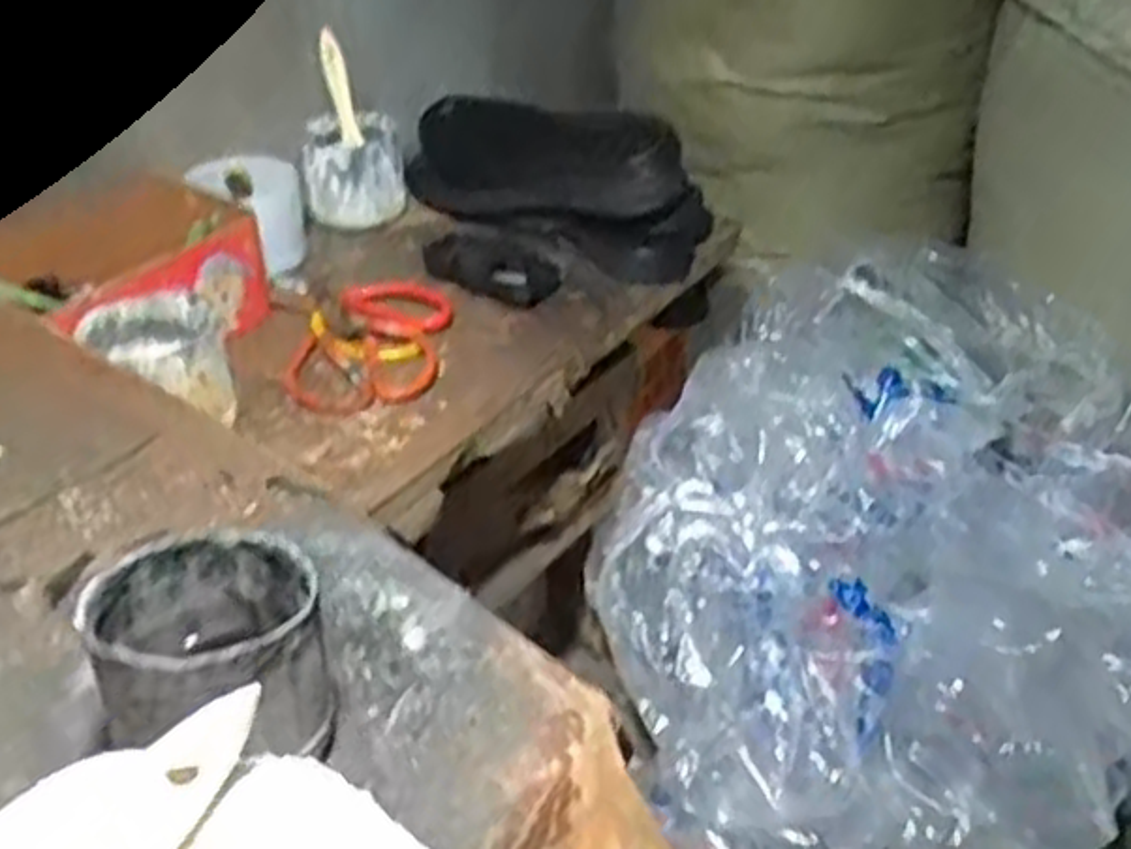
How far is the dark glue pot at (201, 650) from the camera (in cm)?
50.1
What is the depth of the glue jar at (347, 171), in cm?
108.7
